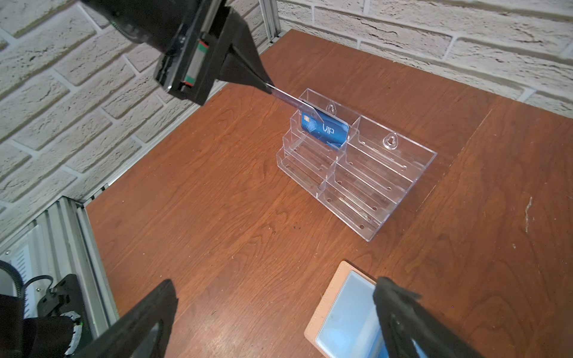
**How far back from the lens is the blue VIP credit card located at (329, 131) (millimetres)?**
311 mm

**I'm aiming for the blue VIP credit card located at (329, 131): left or right from here?**
right

**What is the up/down distance the TCP must travel in the tool frame to align with the blue VIP credit card located at (329, 131) (millimetres)?**
7 mm up

